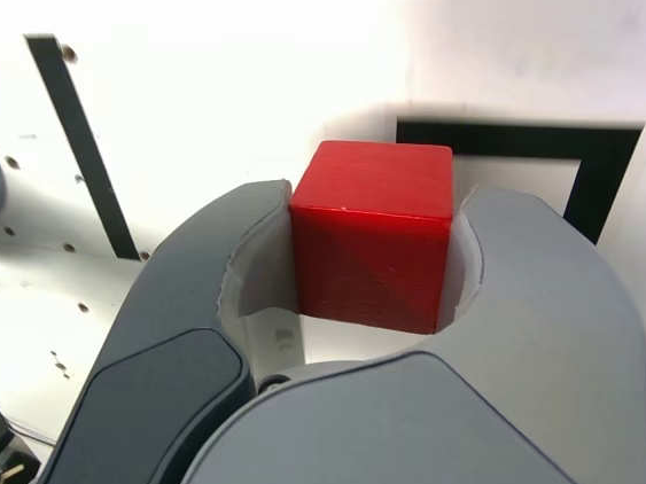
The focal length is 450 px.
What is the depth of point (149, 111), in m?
0.24
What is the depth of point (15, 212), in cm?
31.8
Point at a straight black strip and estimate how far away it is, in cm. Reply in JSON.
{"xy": [44, 45], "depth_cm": 23.1}
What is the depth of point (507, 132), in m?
0.19
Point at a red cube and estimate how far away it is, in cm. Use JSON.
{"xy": [344, 249], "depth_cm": 11.3}
